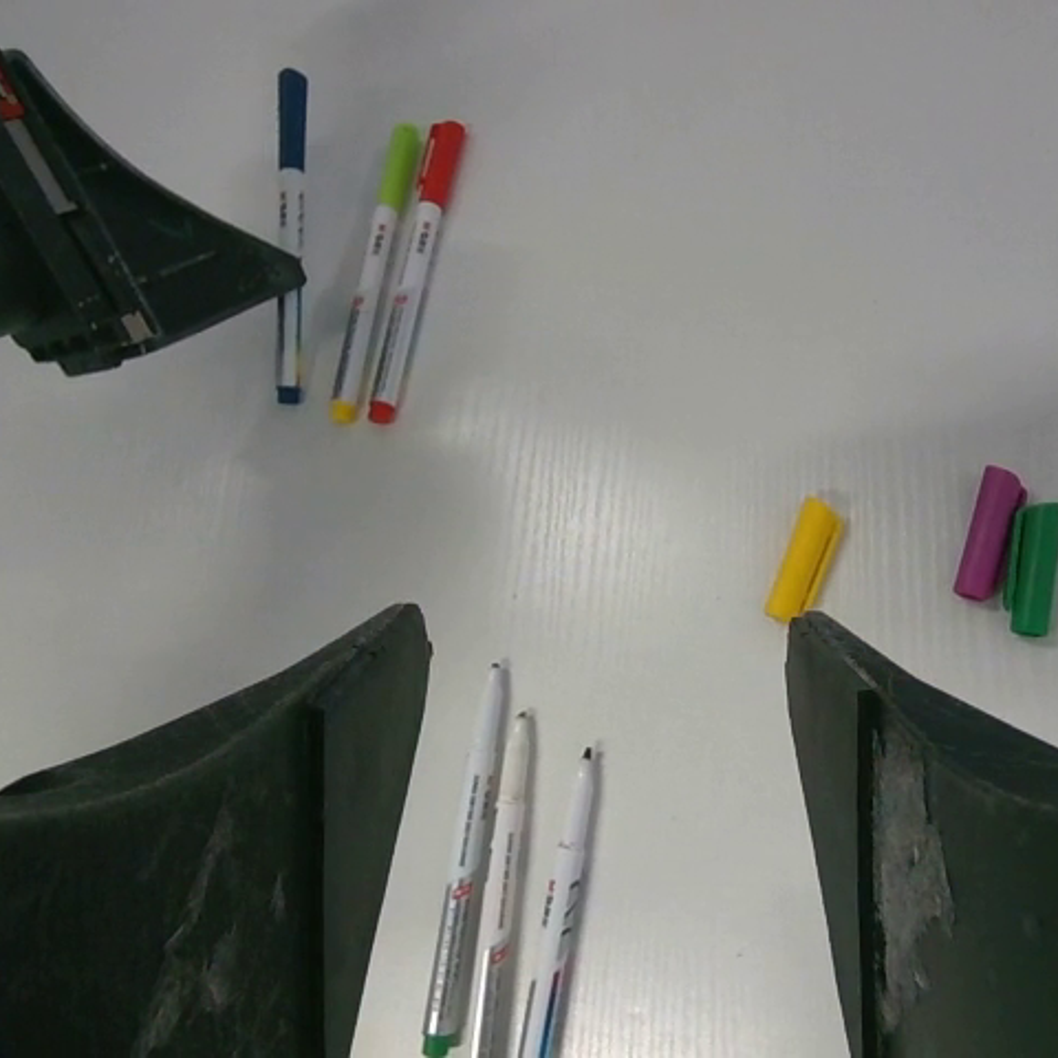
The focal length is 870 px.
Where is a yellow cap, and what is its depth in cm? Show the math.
Position in the image: (805, 558)
Edges: (784, 621), (828, 501)
Span in pixels = √((828 − 784)² + (621 − 501)²) = 128 px
Actual span ≈ 4.2 cm
Depth = focal length × actual span / span in pixels = 870 × 4.2 / 128 = 28.5 cm
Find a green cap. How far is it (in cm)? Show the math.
Position in the image: (1037, 569)
Edges: (1024, 635), (1042, 504)
Span in pixels = √((1042 − 1024)² + (635 − 504)²) = 132 px
Actual span ≈ 4.0 cm
Depth = focal length × actual span / span in pixels = 870 × 4.0 / 132 = 26.4 cm
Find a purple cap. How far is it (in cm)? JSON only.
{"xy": [990, 532], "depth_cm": 26.7}
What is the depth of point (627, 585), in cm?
31.1
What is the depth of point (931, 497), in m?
0.284
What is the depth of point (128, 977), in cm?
6.5
